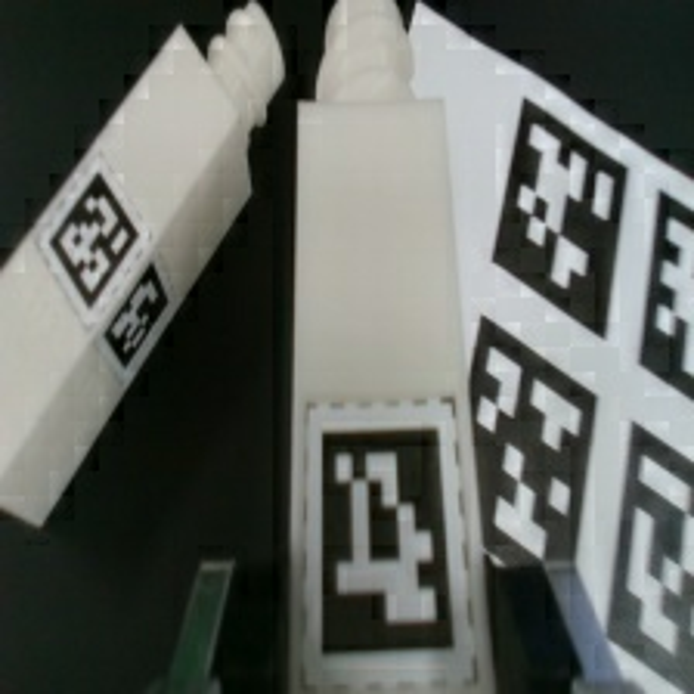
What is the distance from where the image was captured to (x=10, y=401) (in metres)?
0.141

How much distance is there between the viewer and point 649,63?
0.217 m

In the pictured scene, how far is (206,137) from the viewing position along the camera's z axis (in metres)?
0.161

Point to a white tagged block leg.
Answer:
(379, 342)

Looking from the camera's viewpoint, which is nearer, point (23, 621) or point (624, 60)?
point (23, 621)

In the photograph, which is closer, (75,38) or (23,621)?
(23,621)

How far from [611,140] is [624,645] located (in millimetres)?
114

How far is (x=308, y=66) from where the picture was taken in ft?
0.674

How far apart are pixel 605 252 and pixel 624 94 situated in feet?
0.152

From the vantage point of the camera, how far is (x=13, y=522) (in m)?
0.164

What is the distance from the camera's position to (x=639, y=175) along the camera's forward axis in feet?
0.673

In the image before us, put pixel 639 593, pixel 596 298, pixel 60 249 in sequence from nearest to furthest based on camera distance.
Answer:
pixel 60 249
pixel 639 593
pixel 596 298

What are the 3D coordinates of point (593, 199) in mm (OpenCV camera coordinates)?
(99, -33, 201)

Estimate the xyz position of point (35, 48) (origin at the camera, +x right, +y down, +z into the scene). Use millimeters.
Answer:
(-129, -67, 200)

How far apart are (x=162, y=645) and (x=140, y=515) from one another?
26mm

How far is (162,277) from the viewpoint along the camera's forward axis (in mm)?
165

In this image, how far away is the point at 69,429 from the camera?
0.156m
